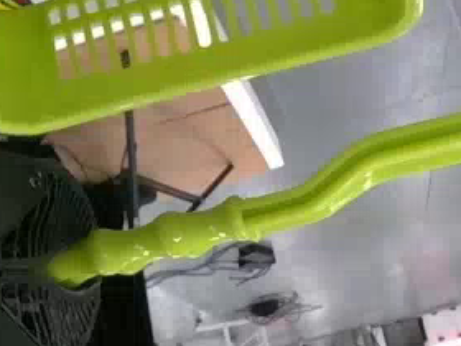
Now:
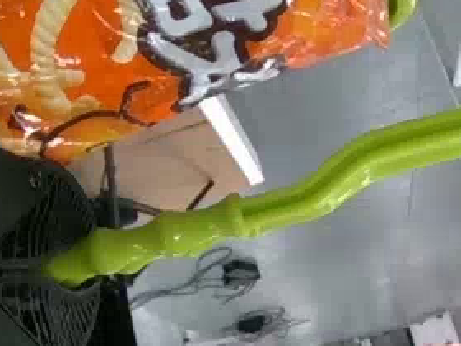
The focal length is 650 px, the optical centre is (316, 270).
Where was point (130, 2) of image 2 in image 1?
moved
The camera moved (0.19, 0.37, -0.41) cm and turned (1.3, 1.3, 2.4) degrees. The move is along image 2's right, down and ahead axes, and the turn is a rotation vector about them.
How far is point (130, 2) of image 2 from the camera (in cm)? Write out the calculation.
Same point in image 1: it moved, so can't triangulate
Depth by eye ≈ 20.6 cm
